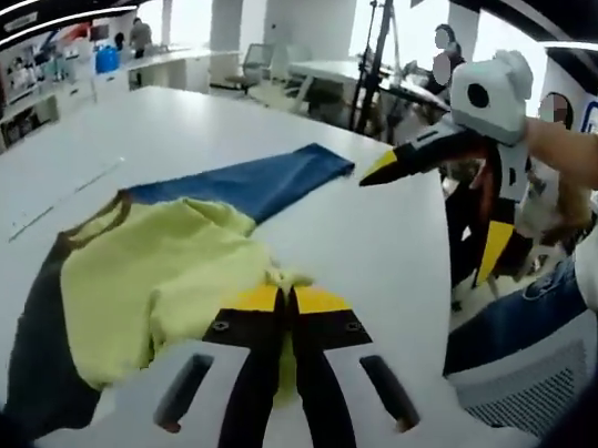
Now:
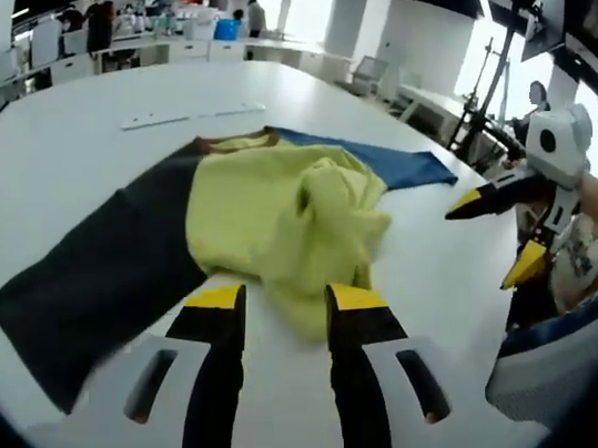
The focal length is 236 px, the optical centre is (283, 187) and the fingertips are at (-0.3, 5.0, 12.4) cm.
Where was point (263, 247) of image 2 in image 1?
[136, 353]
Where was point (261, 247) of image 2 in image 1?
[134, 354]
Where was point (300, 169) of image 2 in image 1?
[151, 241]
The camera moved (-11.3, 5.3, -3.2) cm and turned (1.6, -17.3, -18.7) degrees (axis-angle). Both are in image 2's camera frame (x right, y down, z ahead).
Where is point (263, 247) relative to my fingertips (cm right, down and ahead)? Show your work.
In image 1: (136, 353)
Lens distortion: too large to triangulate
Depth ≈ 20.0 cm
Right of the camera = (x − centre x) × depth ÷ focal length = (263 − 283) × 20.0 ÷ 236 = -1.7 cm
Down from the camera = (y − centre y) × depth ÷ focal length = (247 − 187) × 20.0 ÷ 236 = 5.1 cm
From the fingertips = (right, down, depth) − fingertips = (-1.7, 5.1, 20.0) − (-0.3, 5.0, 12.4) = (-1.4, 0.1, 7.6) cm
Would closing now pinch that exact spot? no
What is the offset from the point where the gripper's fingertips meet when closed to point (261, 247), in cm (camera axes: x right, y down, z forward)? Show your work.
In image 1: (134, 354)
Lens distortion: too large to triangulate
Depth ≈ 20.0 cm
Right of the camera = (x − centre x) × depth ÷ focal length = (261 − 283) × 20.0 ÷ 236 = -1.9 cm
Down from the camera = (y − centre y) × depth ÷ focal length = (247 − 187) × 20.0 ÷ 236 = 5.1 cm
From the fingertips = (right, down, depth) − fingertips = (-1.9, 5.1, 20.0) − (-0.3, 5.0, 12.4) = (-1.6, 0.1, 7.6) cm
Would closing now pinch that exact spot? no
